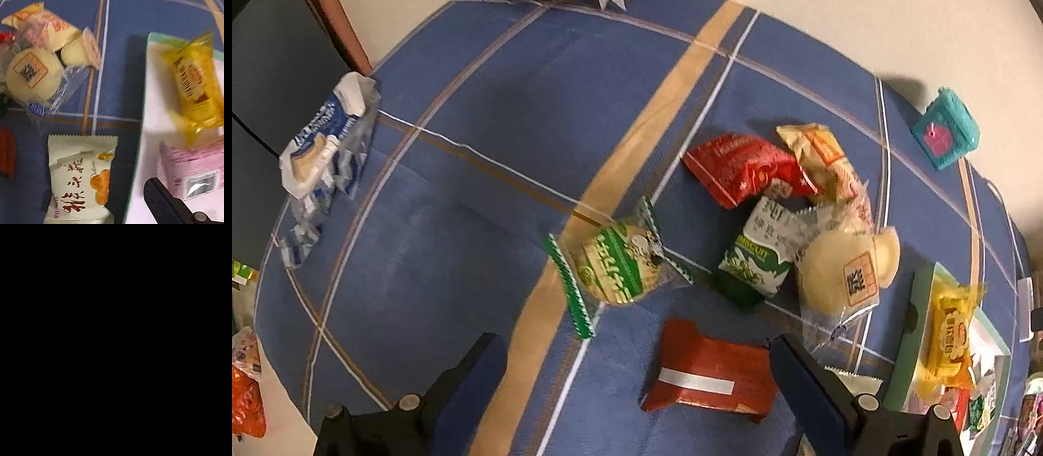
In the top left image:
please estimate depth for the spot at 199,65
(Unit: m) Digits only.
0.155
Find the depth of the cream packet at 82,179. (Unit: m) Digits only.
0.148
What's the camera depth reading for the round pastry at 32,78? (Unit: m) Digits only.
0.148
